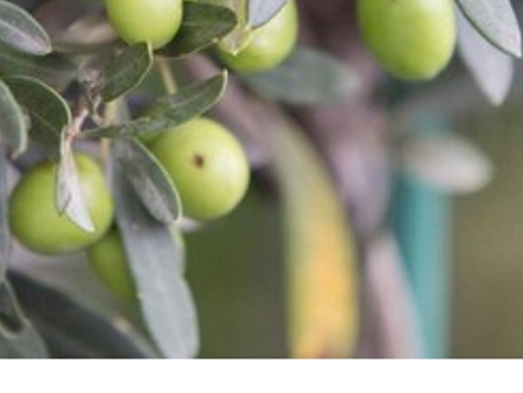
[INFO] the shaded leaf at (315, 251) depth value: 23.4 inches
